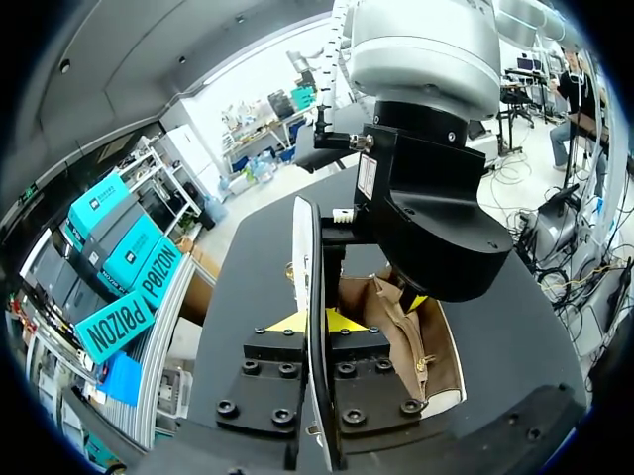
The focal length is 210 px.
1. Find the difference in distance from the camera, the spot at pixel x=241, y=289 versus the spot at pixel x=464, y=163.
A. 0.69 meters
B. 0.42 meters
B
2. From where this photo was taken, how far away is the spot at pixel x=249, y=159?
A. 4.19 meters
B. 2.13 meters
A
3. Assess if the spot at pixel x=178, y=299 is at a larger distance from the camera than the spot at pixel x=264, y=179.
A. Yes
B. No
B
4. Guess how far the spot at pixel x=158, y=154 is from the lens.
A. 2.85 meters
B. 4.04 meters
A
